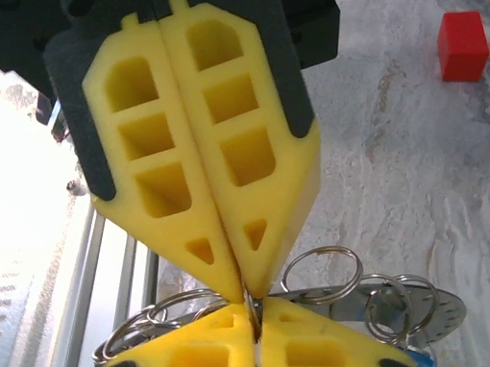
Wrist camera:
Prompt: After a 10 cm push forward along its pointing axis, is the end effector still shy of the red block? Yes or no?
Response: Yes.

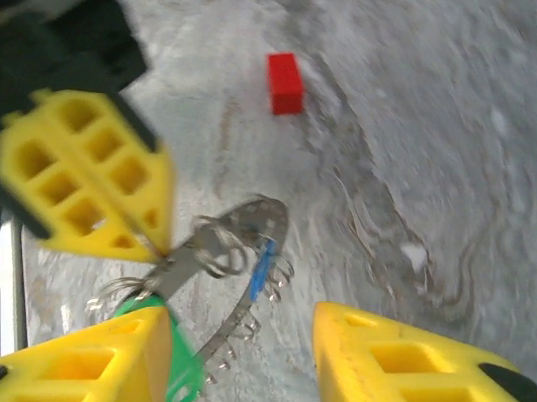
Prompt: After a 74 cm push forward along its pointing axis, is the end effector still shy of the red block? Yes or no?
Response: No.

